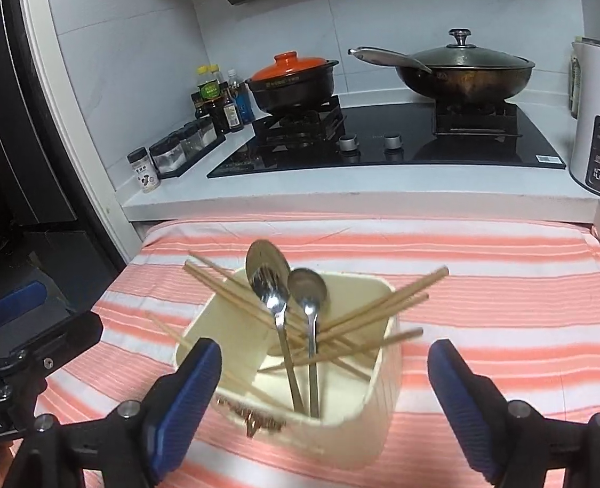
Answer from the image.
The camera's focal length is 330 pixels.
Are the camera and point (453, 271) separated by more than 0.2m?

yes

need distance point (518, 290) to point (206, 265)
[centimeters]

48.3cm

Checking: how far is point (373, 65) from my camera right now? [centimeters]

89.6cm

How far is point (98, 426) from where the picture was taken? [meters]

0.071m

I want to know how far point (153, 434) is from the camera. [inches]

2.8in

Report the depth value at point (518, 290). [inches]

13.3in

